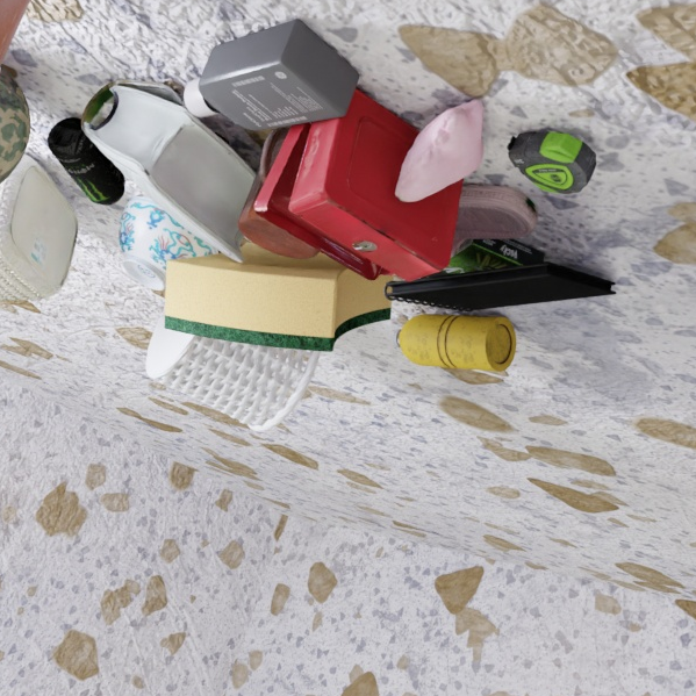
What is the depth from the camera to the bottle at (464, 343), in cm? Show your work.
Edges: (398, 341), (516, 345)
Physical size across the view ≈ 15.4 cm
Size in pixels = √((516 - 398)² + (345 - 341)²) = 118 px
Focal length ≈ 1070 px
Depth = focal length × physical size / size in pixels = 1070 × 15.4 / 118 = 139.6 cm
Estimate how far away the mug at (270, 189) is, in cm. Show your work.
Edges: (279, 128), (293, 259)
Physical size across the view ≈ 13.1 cm
Size in pixels = √((293 - 279)² + (259 - 128)²) = 132 px
Depth = focal length × physical size / size in pixels = 1070 × 13.1 / 132 = 106.2 cm
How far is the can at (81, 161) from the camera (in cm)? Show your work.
Edges: (56, 122), (116, 202)
Physical size across the view ≈ 11.8 cm
Size in pixels = √((116 - 56)² + (202 - 122)²) = 100 px
Depth = focal length × physical size / size in pixels = 1070 × 11.8 / 100 = 126.3 cm
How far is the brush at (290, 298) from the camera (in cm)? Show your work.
Edges: (166, 282), (390, 314)
Physical size across the view ≈ 25.8 cm
Size in pixels = √((390 - 166)² + (314 - 282)²) = 226 px
Depth = focal length × physical size / size in pixels = 1070 × 25.8 / 226 = 122.2 cm
